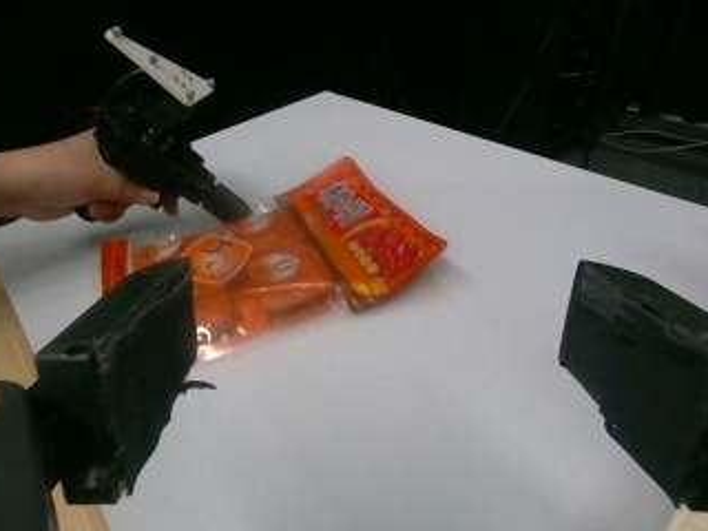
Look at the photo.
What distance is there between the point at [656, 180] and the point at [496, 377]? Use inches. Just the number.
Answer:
66.7
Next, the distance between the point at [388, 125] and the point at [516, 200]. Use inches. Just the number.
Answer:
8.9
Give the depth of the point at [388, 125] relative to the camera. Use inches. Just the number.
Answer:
24.5
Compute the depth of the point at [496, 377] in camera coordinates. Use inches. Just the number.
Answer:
11.9
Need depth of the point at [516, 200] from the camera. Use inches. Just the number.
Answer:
18.2
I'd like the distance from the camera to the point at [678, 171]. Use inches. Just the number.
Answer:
66.9
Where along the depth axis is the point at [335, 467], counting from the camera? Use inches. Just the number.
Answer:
10.3
